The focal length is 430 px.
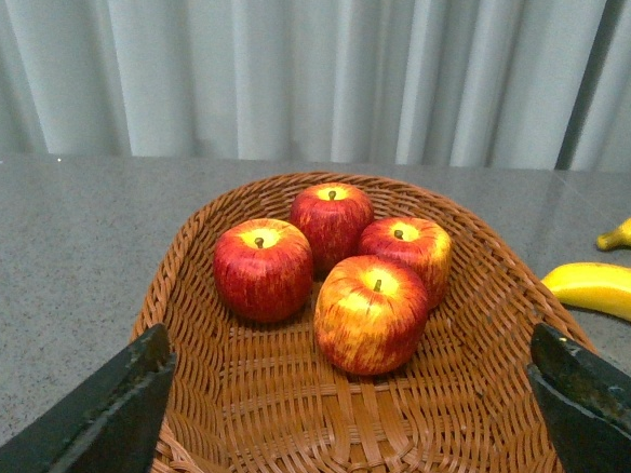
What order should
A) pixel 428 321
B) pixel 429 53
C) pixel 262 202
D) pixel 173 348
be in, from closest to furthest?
pixel 173 348 < pixel 428 321 < pixel 262 202 < pixel 429 53

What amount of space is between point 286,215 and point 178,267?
0.496ft

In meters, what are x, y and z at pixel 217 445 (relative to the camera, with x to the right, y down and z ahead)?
(-0.051, 0.108, 0.220)

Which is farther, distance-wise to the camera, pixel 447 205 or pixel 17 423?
pixel 447 205

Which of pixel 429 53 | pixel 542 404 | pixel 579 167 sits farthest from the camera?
pixel 579 167

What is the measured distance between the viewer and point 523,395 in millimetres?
238

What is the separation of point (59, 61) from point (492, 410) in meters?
0.680

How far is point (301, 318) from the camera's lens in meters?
0.319

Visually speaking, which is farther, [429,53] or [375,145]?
[375,145]

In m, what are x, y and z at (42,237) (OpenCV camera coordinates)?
(-0.282, 0.000, 0.435)

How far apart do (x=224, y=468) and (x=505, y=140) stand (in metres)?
0.630

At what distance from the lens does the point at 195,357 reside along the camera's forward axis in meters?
0.251

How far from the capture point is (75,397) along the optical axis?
7.0 cm

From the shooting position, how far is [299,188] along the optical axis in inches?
16.30

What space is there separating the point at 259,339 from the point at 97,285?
0.168 metres

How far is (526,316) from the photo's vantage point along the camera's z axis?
26.4 centimetres

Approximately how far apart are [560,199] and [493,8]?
0.259 m

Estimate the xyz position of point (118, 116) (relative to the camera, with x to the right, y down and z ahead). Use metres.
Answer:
(-0.310, -0.190, 0.668)

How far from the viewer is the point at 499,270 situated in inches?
11.79

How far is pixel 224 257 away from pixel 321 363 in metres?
0.094

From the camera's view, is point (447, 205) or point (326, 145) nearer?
point (447, 205)

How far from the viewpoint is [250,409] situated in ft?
0.811

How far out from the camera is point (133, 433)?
0.255 ft
